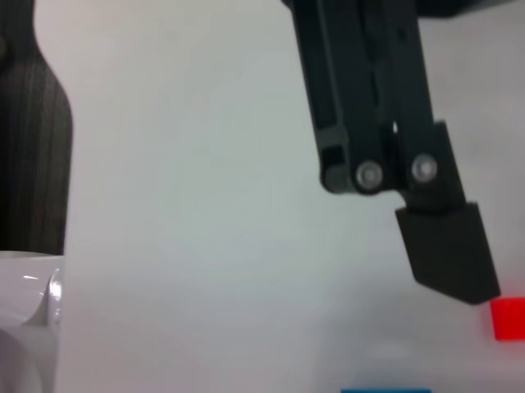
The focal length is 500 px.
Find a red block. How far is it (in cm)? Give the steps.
Location: (507, 310)
Edges: (507, 298), (507, 340)
Apparent size = 340 - 298 = 42 px
Real size ≈ 1.6 cm
Distance from the camera = focal length · real size / apparent size = 500 · 1.6 / 42 = 19.0 cm
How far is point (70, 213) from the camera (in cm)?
22.0
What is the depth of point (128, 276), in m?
0.210
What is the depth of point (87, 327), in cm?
20.6
